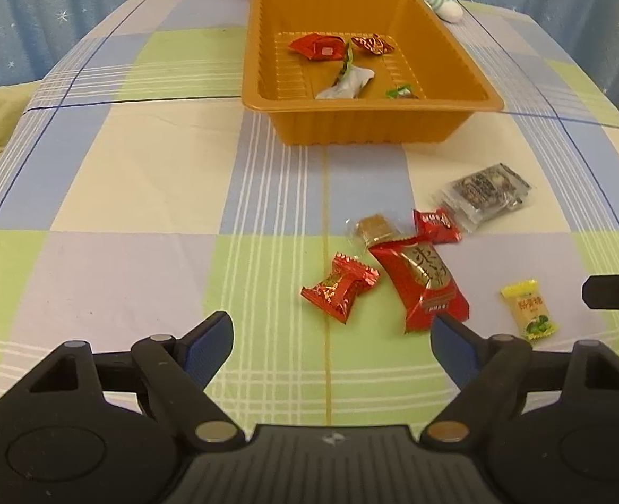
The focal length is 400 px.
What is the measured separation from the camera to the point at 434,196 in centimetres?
31.1

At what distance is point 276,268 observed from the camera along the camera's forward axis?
26.7 cm

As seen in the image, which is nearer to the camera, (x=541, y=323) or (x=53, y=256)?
(x=541, y=323)

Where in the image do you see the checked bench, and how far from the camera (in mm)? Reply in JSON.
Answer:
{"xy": [131, 215], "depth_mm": 287}

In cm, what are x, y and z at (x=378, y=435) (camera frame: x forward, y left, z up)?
(6.1, -1.1, -3.1)

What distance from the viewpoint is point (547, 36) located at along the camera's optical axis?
1.838 feet

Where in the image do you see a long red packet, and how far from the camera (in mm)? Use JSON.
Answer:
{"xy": [420, 282], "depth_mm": 233}

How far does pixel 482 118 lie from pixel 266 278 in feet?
0.95

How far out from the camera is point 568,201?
31.5 cm

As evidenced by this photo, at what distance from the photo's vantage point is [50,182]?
302 millimetres

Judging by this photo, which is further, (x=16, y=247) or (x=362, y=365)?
(x=16, y=247)

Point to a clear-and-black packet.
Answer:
(489, 194)

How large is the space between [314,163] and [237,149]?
2.70 inches

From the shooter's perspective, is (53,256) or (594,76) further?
(594,76)

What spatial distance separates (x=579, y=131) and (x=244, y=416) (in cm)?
46.7

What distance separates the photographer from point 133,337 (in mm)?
232

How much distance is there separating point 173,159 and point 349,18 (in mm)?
300

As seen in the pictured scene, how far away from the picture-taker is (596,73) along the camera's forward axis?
74.4 centimetres

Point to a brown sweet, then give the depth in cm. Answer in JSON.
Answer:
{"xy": [375, 228], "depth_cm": 27.6}

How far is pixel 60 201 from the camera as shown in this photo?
0.29 meters

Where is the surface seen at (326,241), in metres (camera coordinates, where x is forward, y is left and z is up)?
(0.281, -0.012, 0.007)

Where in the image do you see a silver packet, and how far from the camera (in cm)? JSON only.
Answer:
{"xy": [346, 85], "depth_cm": 35.1}

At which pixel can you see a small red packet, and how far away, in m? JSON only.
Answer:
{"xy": [436, 226], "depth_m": 0.271}
